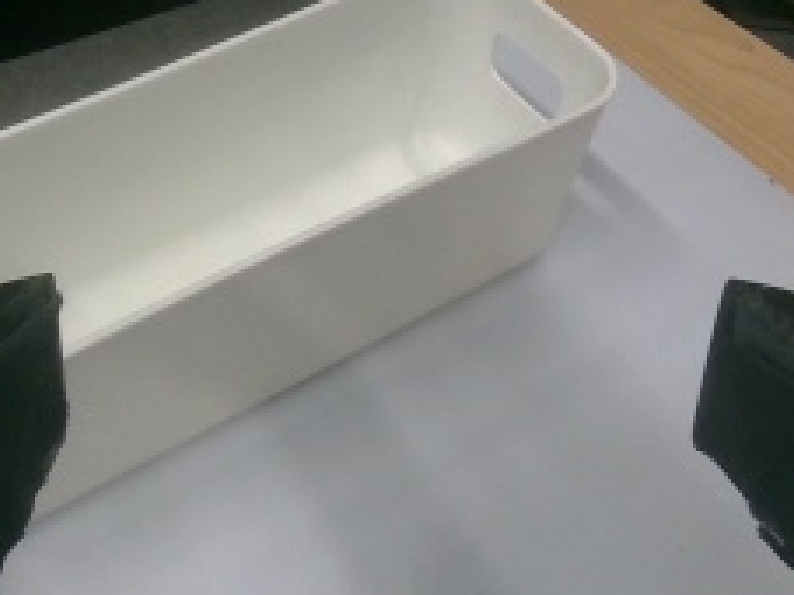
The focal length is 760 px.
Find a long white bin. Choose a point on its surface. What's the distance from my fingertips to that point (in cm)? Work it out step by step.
Where the fingertips would meet: at (363, 319), depth ≈ 11.2 cm
Long white bin: at (274, 197), depth ≈ 34.4 cm
Forward = object depth - fingertip depth = 34.4 - 11.2 = 23.2 cm
Right of the fingertips ≈ -2.2 cm
Down from the fingertips ≈ -4.2 cm
Total distance = sqrt(forward^2 + right^2 + down^2) = sqrt(23.2^2 + (-2.2)^2 + (-4.2)^2) = 23.7 cm
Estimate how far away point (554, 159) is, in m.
0.259
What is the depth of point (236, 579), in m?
0.259
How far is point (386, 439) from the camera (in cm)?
28.5
